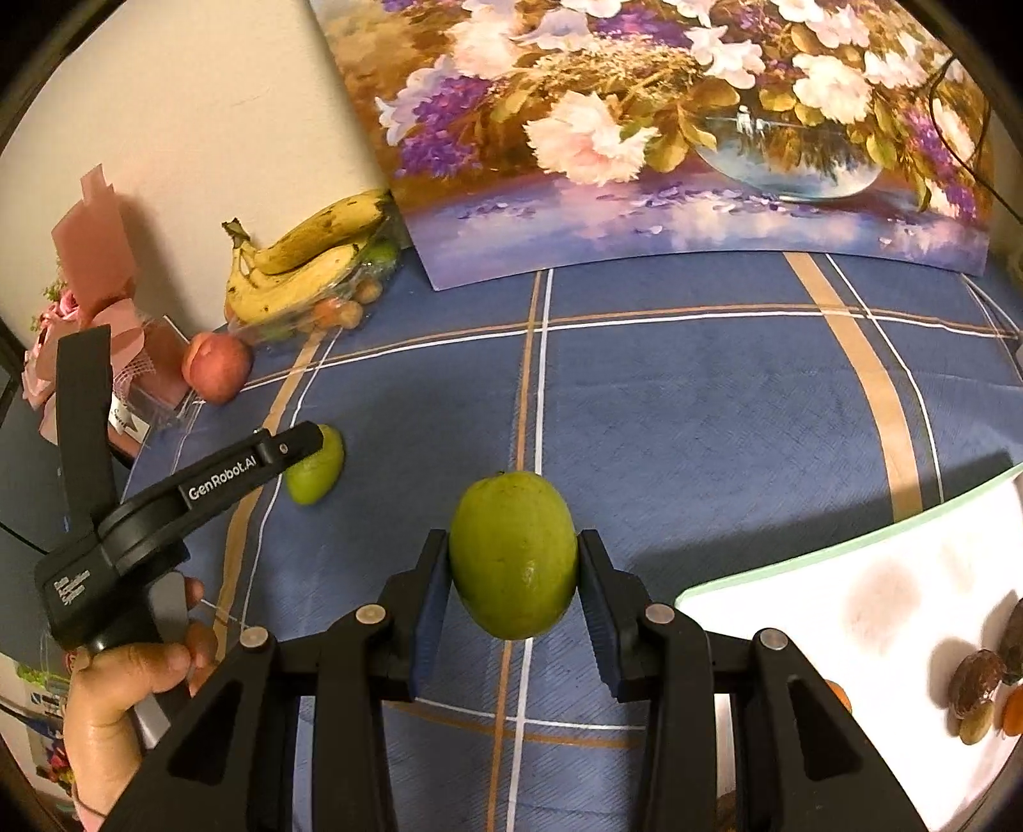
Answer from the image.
Input: Depth of the fruit near column 513, row 553 from the viewer? Tell me briefly.
Output: Roughly 0.097 m from the viewpoint.
Input: how wide is the fruit near column 513, row 553, more than 0.09 m?
Output: No
Input: Could you tell me how far apart the flower painting near column 538, row 134 and the fruit near column 513, row 553 really are? Tell me briefly.
Output: That's roughly 0.253 m.
